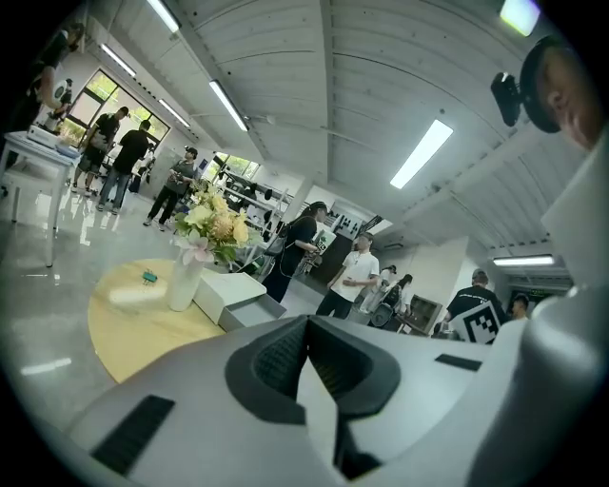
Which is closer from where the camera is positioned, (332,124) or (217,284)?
(217,284)

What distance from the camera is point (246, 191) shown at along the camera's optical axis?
3094mm

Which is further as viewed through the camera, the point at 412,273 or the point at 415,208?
the point at 412,273

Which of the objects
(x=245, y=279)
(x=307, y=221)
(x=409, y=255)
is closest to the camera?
(x=245, y=279)

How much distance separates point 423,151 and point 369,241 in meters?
1.183

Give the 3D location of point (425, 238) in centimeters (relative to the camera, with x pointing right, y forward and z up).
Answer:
(294.6, 285.9, 15.2)

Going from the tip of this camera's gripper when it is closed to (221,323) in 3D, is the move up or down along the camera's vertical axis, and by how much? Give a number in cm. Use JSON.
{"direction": "down", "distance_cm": 15.8}

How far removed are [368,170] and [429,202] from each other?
1239 mm

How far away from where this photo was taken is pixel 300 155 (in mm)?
2993

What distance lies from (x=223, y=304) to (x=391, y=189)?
125.31 inches

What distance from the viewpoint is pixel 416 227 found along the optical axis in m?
2.955

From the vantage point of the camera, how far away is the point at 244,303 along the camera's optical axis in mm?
465

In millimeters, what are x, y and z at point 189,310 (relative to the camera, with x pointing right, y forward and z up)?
(-314, 308, -181)

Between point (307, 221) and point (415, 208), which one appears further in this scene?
point (415, 208)

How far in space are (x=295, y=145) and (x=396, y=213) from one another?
2.766 meters

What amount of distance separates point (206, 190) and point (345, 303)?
1793 mm

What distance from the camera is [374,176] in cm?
244.2

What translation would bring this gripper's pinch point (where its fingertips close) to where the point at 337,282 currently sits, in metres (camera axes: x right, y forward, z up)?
(0.415, 1.673, -0.432)

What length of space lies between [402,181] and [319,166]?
202.5 centimetres

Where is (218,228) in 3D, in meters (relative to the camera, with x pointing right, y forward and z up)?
(-0.172, 0.259, 0.032)

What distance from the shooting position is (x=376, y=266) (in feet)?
5.348

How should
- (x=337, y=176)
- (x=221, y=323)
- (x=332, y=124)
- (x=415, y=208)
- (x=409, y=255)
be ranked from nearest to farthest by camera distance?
(x=221, y=323), (x=332, y=124), (x=415, y=208), (x=337, y=176), (x=409, y=255)

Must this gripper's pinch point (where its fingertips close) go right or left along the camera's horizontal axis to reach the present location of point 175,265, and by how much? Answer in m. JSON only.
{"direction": "left", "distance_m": 0.307}

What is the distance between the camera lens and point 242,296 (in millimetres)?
422

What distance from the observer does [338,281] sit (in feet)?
5.815

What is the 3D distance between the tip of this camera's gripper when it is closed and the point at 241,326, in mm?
300

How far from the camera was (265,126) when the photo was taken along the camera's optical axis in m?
2.447
